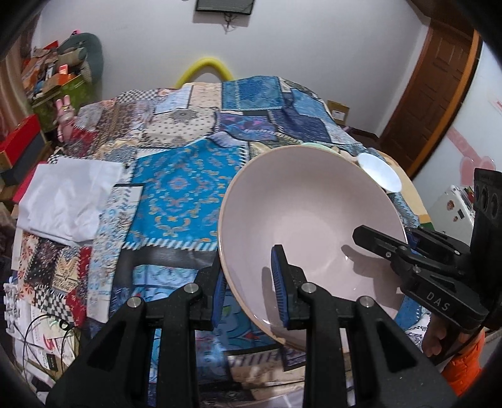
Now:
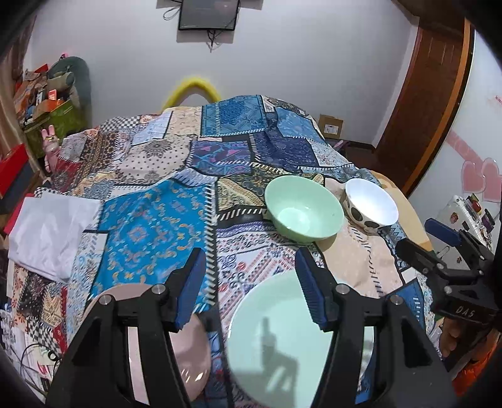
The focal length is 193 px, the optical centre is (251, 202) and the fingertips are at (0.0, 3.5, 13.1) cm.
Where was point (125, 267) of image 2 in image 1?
[167, 211]
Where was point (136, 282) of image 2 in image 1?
[180, 225]
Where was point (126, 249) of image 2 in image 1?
[167, 196]
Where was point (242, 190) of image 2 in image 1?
[273, 152]
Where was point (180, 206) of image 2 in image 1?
[217, 162]
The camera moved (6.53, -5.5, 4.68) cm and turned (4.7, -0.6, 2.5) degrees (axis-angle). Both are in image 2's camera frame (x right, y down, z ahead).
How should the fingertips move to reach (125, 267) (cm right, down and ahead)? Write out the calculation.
In image 1: (167, 211)
Lens distortion: too large to triangulate
Depth by eye ≈ 23.7 cm
Right of the camera ≈ -19.3 cm
Down from the camera ≈ 9.8 cm
Offset = (right, down, depth) - fingertips = (-19.3, 9.8, 23.7) - (0.0, 3.5, 13.1) = (-19.3, 6.3, 10.6) cm
Would closing now pinch that exact spot? no
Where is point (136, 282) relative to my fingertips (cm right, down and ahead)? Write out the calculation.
In image 1: (180, 225)
Lens distortion: too large to triangulate
Depth by eye ≈ 22.6 cm
Right of the camera ≈ -16.7 cm
Down from the camera ≈ 11.5 cm
Offset = (right, down, depth) - fingertips = (-16.7, 11.5, 22.6) - (0.0, 3.5, 13.1) = (-16.7, 8.0, 9.5) cm
Would closing now pinch that exact spot? no
